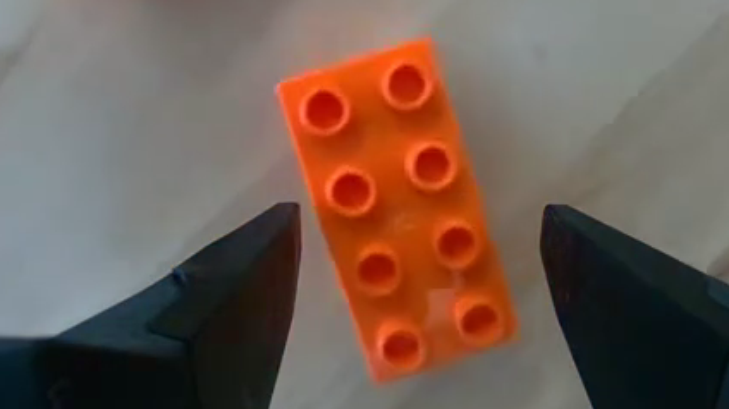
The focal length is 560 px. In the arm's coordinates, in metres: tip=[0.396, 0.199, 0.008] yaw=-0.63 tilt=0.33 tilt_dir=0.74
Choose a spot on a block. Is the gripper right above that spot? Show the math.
Block: pixel (373, 131)
Where the gripper would land: (431, 232)
Error right in the image: about -0.012 m
Error up in the image: about 0.020 m
Image right, in the arm's axes = (cos(yaw), sin(yaw)) = (cos(-0.63), sin(-0.63)) = (0.808, -0.589)
Image up, in the arm's axes = (-sin(yaw), cos(yaw)) = (0.589, 0.808)
Move = error right * image right + error up * image up = -0.012 * (0.808, -0.589) + 0.020 * (0.589, 0.808) = (0.002, 0.023) m
Goal = tip + move = (0.396, 0.199) + (0.002, 0.023) = (0.398, 0.222) m
Length of the move = sqrt(0.002^2 + 0.023^2) = 0.023 m
Lined up (within 0.02 m)? 0.023 >= 0.02, so no
